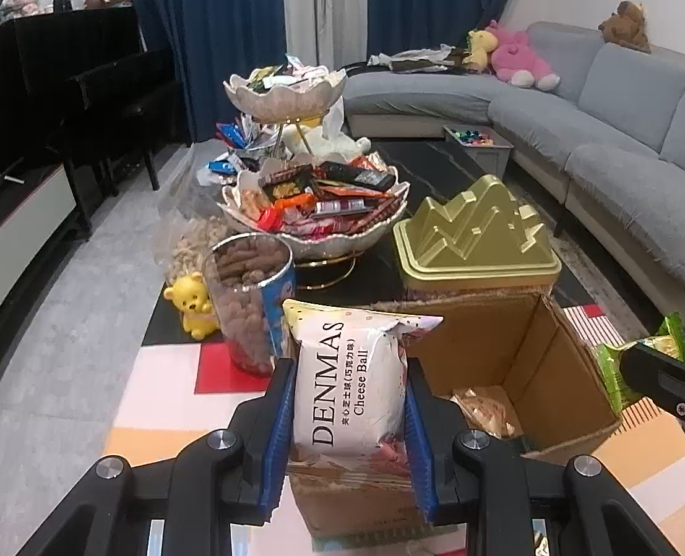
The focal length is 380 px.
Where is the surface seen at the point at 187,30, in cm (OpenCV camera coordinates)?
(-102.2, -161.6, 196.0)

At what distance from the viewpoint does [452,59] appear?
1926mm

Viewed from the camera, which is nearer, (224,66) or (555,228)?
(555,228)

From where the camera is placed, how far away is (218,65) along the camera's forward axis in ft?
7.019

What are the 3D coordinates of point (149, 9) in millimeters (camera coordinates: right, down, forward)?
(-1321, -1814, 1858)

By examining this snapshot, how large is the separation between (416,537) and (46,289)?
5.244 feet

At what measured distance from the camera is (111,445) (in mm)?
350

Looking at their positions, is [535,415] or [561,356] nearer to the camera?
[561,356]

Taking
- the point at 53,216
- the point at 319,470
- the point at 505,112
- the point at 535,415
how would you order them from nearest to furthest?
the point at 319,470 → the point at 535,415 → the point at 53,216 → the point at 505,112

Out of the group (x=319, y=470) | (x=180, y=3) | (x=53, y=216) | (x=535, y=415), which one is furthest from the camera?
(x=180, y=3)

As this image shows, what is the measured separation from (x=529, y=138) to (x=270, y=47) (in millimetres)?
1722

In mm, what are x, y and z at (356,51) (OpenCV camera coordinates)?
(93, -1541, 2266)

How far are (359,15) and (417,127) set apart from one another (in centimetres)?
107.0

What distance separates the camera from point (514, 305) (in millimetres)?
317

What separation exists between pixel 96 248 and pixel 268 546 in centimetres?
158.7

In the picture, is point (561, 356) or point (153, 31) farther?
point (153, 31)

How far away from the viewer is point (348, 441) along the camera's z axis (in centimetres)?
9.2

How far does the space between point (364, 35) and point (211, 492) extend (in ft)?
8.962

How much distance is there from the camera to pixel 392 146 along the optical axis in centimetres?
101.6

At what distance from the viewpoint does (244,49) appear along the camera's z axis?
6.921 feet

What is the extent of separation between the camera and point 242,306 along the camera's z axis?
1.214 ft

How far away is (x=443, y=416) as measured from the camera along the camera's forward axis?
8.8cm

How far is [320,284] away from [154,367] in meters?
0.267
